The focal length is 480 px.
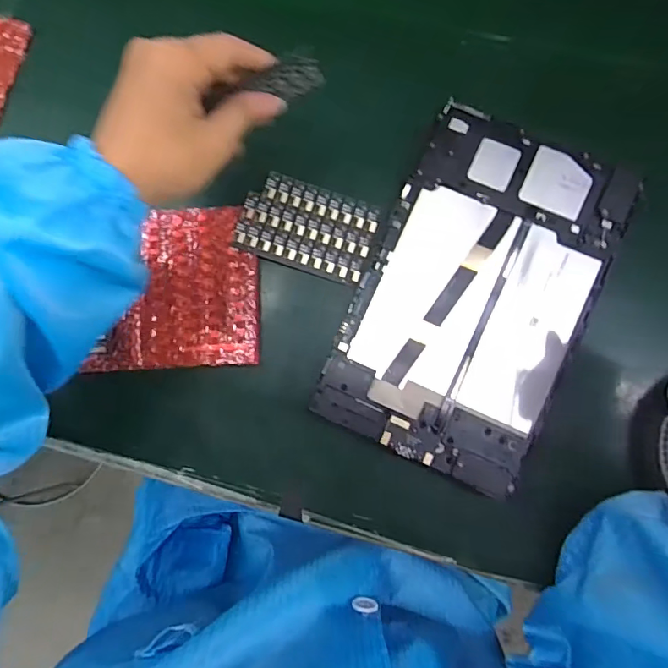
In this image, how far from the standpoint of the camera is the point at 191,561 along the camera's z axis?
450mm

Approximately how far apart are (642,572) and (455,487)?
10.8 cm

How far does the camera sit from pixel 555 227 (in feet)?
1.07

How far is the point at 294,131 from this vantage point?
0.46 meters

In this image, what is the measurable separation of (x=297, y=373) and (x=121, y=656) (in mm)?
196

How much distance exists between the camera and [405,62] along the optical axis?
0.43 meters

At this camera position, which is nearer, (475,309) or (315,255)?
(475,309)

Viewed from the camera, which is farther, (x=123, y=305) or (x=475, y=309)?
(x=475, y=309)

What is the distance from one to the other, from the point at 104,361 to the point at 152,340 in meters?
0.04

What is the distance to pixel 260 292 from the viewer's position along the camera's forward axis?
1.202 feet

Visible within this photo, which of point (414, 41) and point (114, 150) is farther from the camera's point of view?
point (414, 41)

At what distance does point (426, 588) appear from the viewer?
427 mm

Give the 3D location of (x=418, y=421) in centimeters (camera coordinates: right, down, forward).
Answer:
(5.7, 5.9, 32.4)

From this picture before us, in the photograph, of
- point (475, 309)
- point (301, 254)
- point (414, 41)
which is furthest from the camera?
point (414, 41)

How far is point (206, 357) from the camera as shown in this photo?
0.36 m

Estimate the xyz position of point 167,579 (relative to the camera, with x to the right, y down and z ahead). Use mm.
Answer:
(-150, 222, 435)

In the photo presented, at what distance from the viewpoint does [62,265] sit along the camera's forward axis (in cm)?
24.2

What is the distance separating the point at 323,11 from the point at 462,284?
29.7cm

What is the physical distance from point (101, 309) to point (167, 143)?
10.1 cm

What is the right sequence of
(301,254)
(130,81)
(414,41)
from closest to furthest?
1. (130,81)
2. (301,254)
3. (414,41)

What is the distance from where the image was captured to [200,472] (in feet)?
1.17

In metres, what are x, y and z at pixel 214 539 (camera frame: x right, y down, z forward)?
(-0.115, 0.198, 0.463)

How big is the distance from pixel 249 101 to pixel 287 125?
0.18 m
